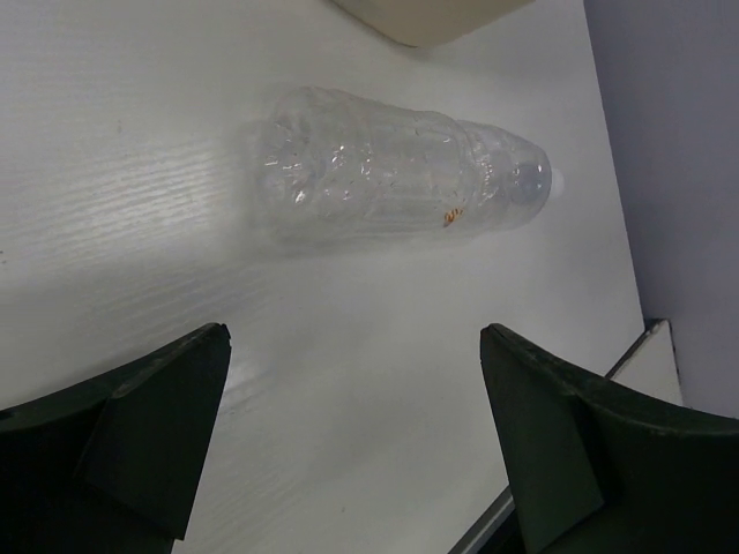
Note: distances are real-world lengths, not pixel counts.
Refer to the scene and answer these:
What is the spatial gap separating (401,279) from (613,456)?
0.657ft

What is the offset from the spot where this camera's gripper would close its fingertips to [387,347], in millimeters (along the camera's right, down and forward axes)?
(14, 20, 108)

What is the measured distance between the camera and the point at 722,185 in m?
0.447

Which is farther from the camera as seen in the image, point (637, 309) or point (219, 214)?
point (637, 309)

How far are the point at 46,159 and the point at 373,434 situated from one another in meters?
0.194

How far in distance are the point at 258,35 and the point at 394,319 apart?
0.162 meters

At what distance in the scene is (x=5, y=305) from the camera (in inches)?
5.93

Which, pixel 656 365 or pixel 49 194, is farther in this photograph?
pixel 656 365

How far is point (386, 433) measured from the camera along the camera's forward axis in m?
0.255

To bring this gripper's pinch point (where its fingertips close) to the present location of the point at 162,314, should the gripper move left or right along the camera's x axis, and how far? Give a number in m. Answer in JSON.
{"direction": "left", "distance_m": 0.079}

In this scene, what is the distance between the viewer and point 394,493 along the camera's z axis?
0.842ft

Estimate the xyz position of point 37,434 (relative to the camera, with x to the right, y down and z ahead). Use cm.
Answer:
(-4.9, 2.2, 6.5)

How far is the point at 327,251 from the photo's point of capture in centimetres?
23.4

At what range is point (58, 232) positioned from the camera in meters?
0.161

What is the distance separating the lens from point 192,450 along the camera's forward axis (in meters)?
0.119

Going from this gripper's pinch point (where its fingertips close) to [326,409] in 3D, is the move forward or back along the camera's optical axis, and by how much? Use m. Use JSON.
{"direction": "forward", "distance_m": 0.080}

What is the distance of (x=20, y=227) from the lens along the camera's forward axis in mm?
154

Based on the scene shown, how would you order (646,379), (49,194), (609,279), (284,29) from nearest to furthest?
(49,194) → (284,29) → (609,279) → (646,379)

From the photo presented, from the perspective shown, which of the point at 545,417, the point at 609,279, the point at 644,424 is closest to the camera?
the point at 644,424

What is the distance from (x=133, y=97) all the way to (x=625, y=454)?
20.0 centimetres

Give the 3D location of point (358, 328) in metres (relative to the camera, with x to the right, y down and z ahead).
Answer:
(-0.008, 0.024, 0.245)

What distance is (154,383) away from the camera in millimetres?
99

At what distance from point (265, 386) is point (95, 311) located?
0.078 m

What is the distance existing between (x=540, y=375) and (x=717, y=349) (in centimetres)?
53.7

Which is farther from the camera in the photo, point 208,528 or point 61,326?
point 208,528

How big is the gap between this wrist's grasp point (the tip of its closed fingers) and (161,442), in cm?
6.7

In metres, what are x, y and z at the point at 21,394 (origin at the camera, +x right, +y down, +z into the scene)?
(-0.120, 0.038, 0.152)
